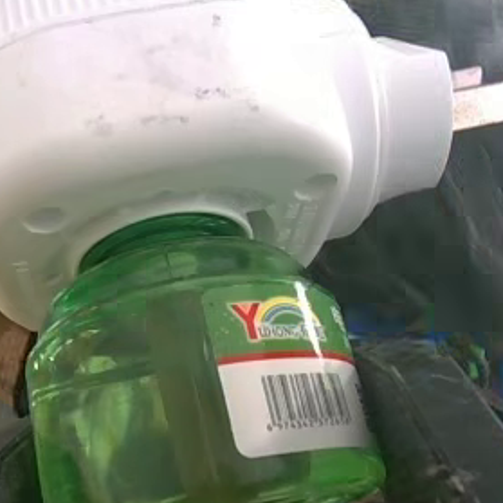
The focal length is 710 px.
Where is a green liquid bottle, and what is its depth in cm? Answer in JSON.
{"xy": [195, 401], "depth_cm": 7.7}
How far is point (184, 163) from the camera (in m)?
0.080
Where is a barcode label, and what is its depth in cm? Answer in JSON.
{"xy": [287, 404], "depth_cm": 7.8}
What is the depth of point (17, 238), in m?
0.088
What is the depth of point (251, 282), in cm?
8.1
